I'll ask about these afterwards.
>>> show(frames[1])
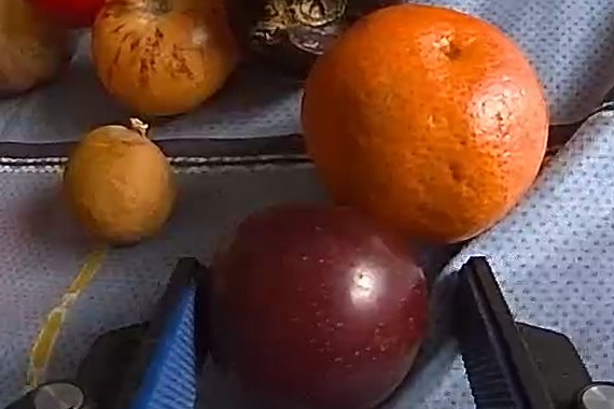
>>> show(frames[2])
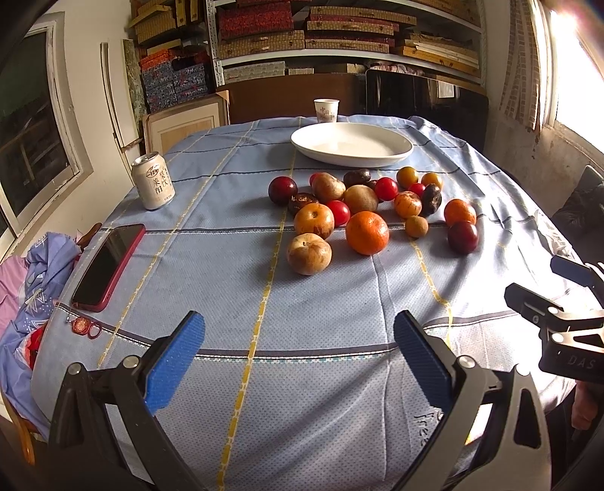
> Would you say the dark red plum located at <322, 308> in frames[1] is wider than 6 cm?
no
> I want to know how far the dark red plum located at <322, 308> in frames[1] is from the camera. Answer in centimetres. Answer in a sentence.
Along the camera's viewing axis, the dark red plum located at <322, 308> in frames[1] is 10.0 cm out.
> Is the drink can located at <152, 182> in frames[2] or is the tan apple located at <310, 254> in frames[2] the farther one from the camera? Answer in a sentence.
Out of the drink can located at <152, 182> in frames[2] and the tan apple located at <310, 254> in frames[2], the one further from the camera is the drink can.
